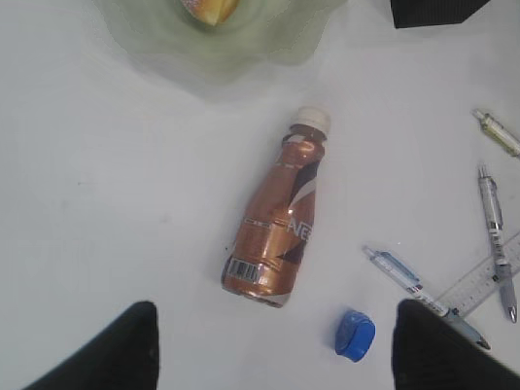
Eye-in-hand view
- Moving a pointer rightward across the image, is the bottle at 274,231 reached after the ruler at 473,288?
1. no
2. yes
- 1. no
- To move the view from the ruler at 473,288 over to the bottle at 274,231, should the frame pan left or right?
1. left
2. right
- 1. left
